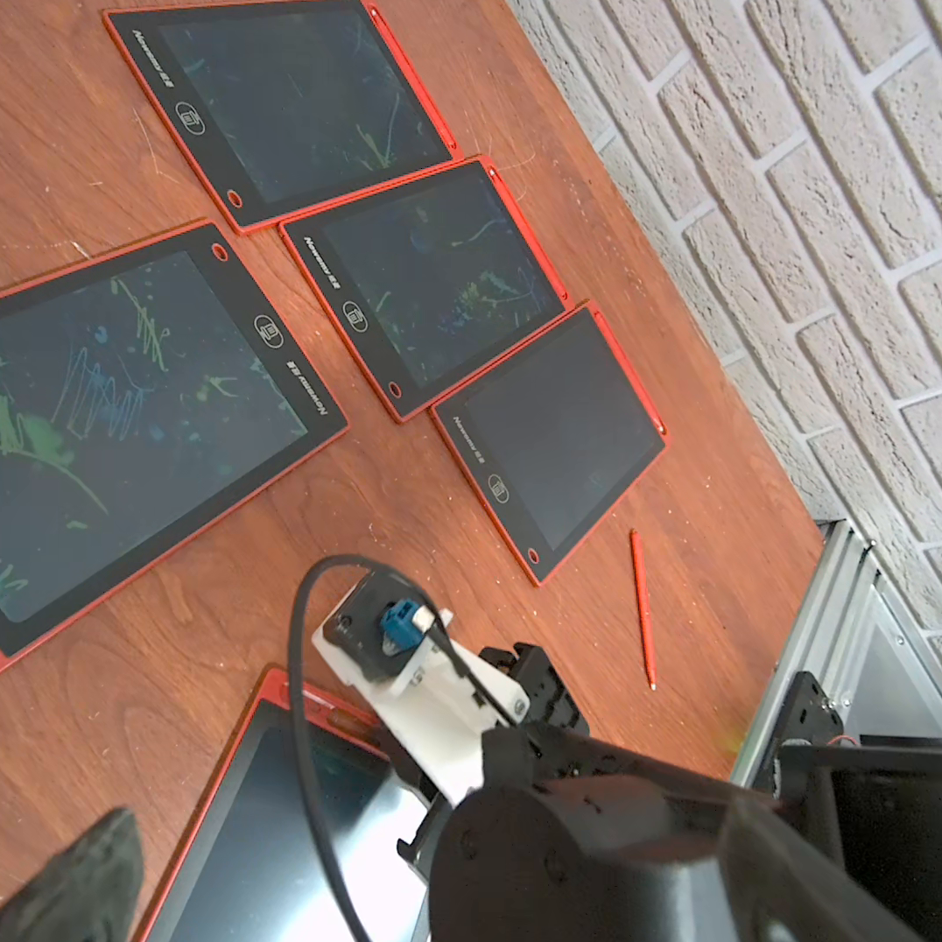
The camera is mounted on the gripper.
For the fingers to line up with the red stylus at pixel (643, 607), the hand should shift 16.0 cm right.
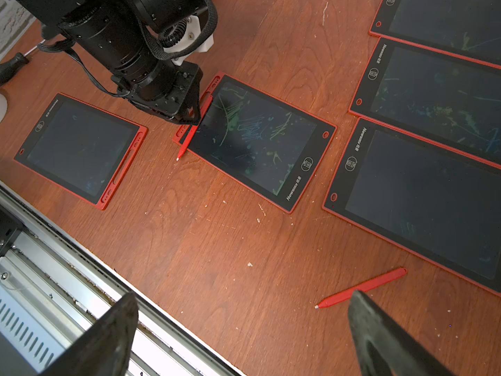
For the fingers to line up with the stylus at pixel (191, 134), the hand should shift 9.2 cm left.
